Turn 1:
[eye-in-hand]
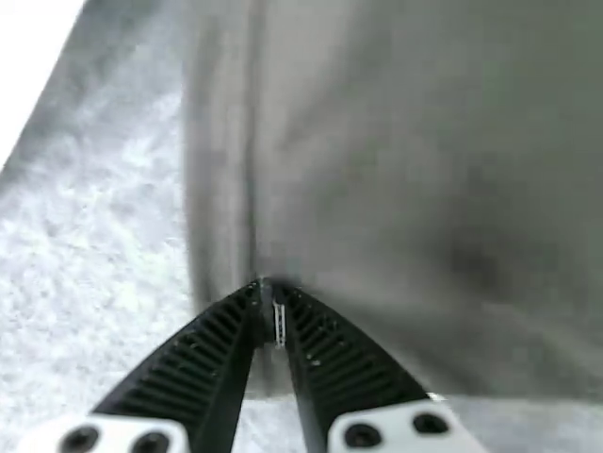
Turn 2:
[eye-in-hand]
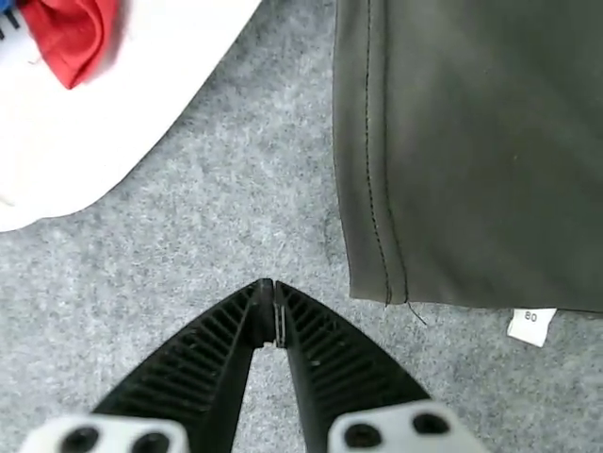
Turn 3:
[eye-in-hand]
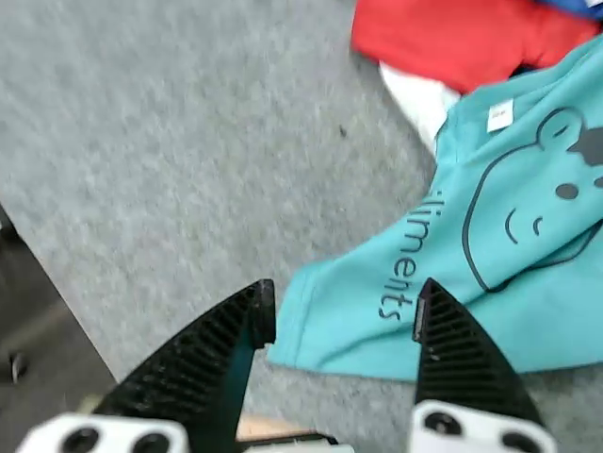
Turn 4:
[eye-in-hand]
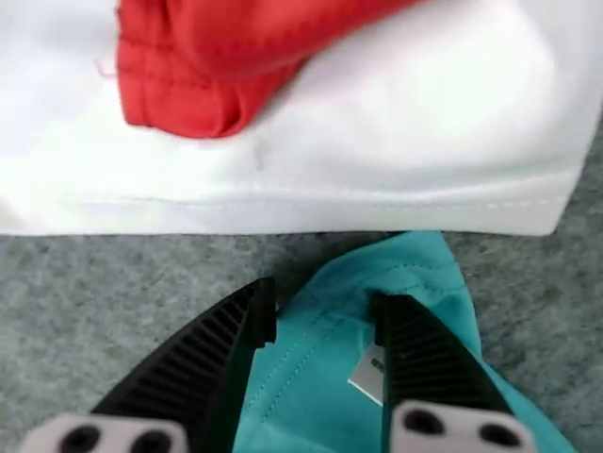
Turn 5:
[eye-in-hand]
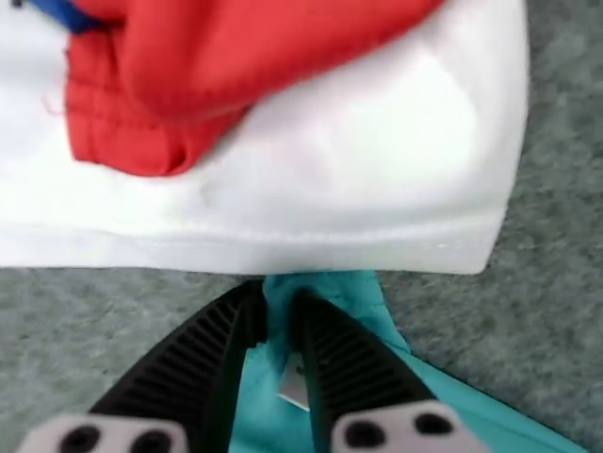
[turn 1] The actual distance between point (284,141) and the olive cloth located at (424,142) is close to 41 millimetres.
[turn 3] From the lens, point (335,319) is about 264 millimetres away.
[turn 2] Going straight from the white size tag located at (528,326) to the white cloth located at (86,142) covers 180 millimetres.
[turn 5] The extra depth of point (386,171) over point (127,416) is 22 millimetres.
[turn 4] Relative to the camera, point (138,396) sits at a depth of 86 millimetres.
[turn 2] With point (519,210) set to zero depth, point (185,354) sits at -63 millimetres.
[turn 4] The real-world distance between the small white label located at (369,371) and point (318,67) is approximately 84 millimetres.
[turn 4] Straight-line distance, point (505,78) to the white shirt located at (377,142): 24 millimetres.
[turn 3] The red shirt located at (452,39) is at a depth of 269 millimetres.
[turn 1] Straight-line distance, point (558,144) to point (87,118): 136 millimetres.
